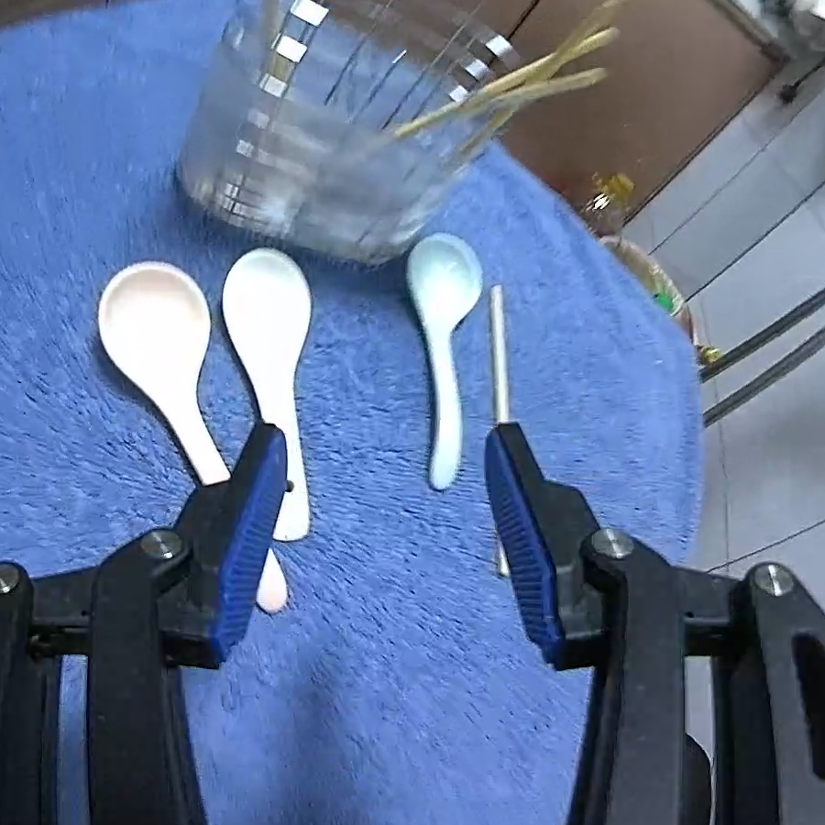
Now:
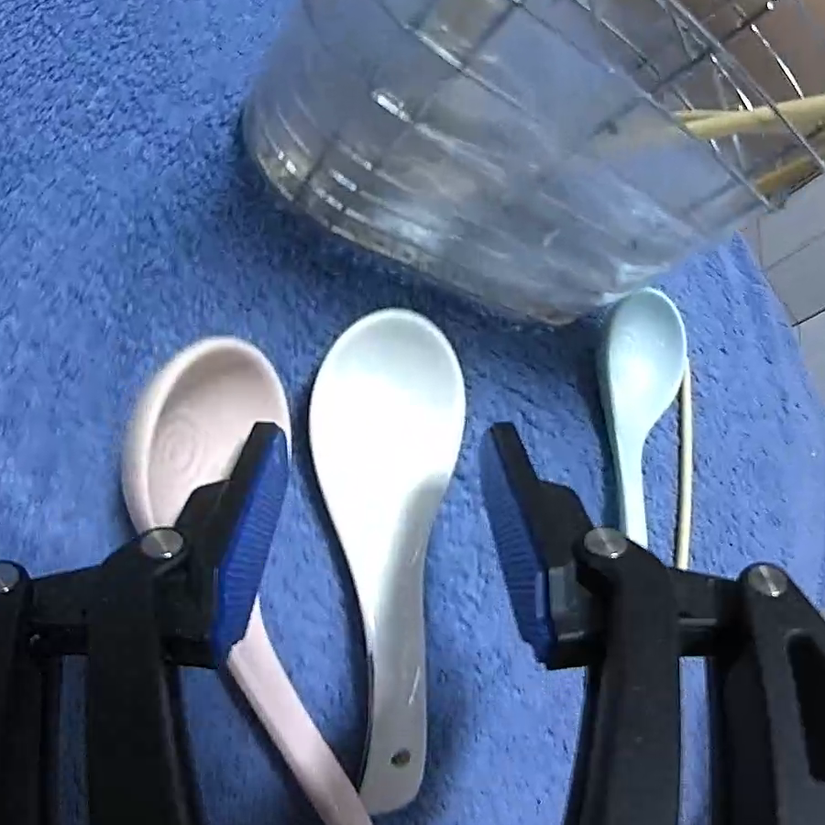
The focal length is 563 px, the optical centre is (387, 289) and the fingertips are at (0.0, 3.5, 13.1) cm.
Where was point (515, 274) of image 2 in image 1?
[335, 231]
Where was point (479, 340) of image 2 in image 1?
[326, 275]
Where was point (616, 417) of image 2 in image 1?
[425, 317]
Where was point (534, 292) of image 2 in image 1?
[351, 241]
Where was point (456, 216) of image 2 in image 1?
[293, 203]
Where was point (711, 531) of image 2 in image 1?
[534, 402]
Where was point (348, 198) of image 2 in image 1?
[233, 202]
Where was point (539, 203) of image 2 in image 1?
[338, 188]
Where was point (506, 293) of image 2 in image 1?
[335, 245]
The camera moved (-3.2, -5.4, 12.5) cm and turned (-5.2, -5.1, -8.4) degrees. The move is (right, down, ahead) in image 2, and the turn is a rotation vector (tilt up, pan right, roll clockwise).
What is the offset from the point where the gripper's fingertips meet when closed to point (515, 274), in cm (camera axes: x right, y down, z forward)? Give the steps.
Same point in image 1: (335, 231)
Lens distortion: small
Corrected for the turn = (335, 231) rotated by (5.2, 5.1, 8.4) degrees = (398, 176)
Parallax in x = 398 − 515 = -117 px
Pixels from centre = 398 − 387 = 11 px
Depth = (focal length × move right − pixels from centre × move ahead) / parallax = (563 × (-3.2) − 11 × 12.5) / (-117) = (-1801.6 − 137.5) / (-117) = -1939.1 / (-117) = 16.6 cm
Right of the camera = (x − centre x) × depth / focal length = (515 − 387) × 16.6 / 563 = 3.8 cm
Down from the camera = (y − centre y) × depth / focal length = (274 − 289) × 16.6 / 563 = -0.4 cm
Offset = (right, down, depth) − fingertips = (3.8, -0.4, 16.6) − (0.0, 3.5, 13.1) = (3.8, -3.9, 3.5) cm
Is that point where the fingertips would close? no
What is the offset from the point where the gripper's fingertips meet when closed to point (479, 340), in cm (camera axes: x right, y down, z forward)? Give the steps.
Same point in image 1: (326, 275)
Lens distortion: small
Corrected for the turn = (326, 275) rotated by (5.2, 5.1, 8.4) degrees = (382, 219)
Parallax in y = 219 − 340 = -121 px
Pixels from centre = 219 − 289 = -70 px
Depth = (focal length × move down − pixels from centre × move ahead) / parallax = (563 × (-5.4) − (-70) × 12.5) / (-121) = (-3040.2 − (-875)) / (-121) = -2165.2 / (-121) = 17.9 cm
Right of the camera = (x − centre x) × depth / focal length = (479 − 387) × 17.9 / 563 = 2.9 cm
Down from the camera = (y − centre y) × depth / focal length = (340 − 289) × 17.9 / 563 = 1.6 cm
Offset = (right, down, depth) − fingertips = (2.9, 1.6, 17.9) − (0.0, 3.5, 13.1) = (2.9, -1.9, 4.8) cm
Is that point where the fingertips would close? no
